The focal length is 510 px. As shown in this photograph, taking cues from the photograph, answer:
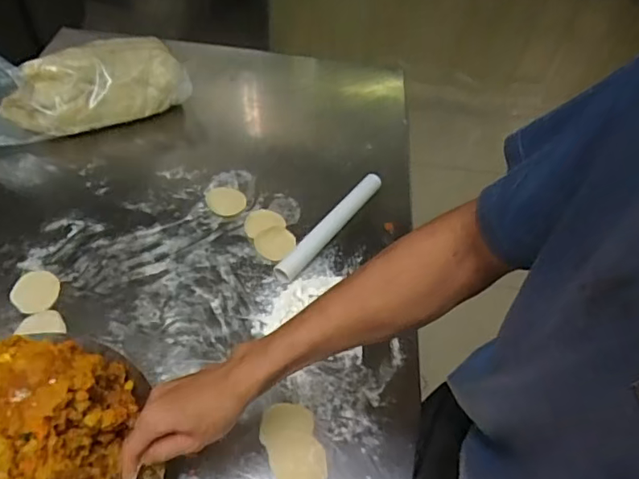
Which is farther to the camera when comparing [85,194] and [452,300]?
[85,194]

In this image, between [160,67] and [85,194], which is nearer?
[85,194]

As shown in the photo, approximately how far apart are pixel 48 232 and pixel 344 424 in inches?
22.38

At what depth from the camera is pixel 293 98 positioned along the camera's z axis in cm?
125.4

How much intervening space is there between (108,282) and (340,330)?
18.14 inches

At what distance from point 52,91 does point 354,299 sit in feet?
2.714

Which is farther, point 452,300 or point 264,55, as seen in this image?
point 264,55

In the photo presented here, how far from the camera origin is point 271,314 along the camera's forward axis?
76.9 cm

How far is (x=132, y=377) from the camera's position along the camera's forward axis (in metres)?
0.642

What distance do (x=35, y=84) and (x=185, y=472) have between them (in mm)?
766

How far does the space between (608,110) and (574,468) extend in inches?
8.39

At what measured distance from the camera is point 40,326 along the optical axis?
2.424 feet

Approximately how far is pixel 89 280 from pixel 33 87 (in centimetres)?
43.8

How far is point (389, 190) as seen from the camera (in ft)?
3.149

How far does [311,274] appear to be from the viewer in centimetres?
82.1

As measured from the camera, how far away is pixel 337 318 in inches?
19.21

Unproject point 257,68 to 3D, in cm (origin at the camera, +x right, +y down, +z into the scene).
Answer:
(-14.9, -41.6, 124.3)

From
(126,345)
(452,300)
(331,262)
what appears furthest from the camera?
(331,262)

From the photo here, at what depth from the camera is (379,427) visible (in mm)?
686

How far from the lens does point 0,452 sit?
0.490 m

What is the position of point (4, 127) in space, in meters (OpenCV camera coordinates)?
(-0.609, -0.216, 0.999)

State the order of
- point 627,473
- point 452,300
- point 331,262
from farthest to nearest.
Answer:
1. point 331,262
2. point 452,300
3. point 627,473

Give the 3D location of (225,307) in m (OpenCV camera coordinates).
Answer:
(-0.142, 0.102, 0.782)
